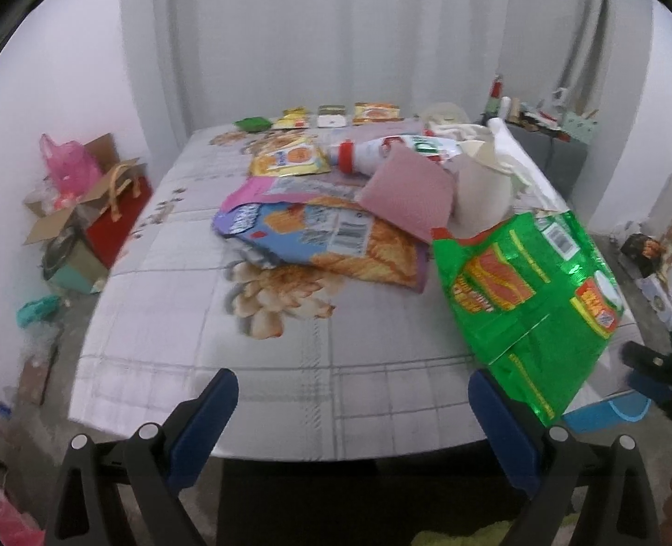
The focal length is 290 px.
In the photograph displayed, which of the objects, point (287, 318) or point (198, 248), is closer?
point (287, 318)

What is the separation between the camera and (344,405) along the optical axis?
0.161 meters

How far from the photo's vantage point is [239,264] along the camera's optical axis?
24.4 centimetres

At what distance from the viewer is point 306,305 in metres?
0.213

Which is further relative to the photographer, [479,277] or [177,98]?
[177,98]

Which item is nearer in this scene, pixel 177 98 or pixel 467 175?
pixel 467 175

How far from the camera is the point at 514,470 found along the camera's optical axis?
55 millimetres

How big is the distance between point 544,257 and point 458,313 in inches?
5.44

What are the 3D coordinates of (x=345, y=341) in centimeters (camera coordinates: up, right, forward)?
(-4.7, 0.6, 19.1)

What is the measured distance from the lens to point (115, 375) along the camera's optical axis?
0.166 meters

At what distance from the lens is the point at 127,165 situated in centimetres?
81.4

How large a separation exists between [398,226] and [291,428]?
0.177 meters

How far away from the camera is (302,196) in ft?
0.869

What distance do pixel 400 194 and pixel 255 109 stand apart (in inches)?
40.55

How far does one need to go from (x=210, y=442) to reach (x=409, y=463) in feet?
0.459

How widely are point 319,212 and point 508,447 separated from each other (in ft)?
0.752

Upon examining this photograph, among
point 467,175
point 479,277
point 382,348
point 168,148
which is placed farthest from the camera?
point 168,148

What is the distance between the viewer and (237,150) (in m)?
0.434

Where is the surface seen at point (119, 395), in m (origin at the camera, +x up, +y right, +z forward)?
(-0.088, -0.167, 0.156)

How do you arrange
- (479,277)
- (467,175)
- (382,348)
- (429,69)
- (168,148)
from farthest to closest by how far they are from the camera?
1. (168,148)
2. (429,69)
3. (467,175)
4. (479,277)
5. (382,348)

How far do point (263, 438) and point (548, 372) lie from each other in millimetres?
198

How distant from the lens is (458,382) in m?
0.167

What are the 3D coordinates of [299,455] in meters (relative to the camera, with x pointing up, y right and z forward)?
(-0.104, -0.022, 0.139)
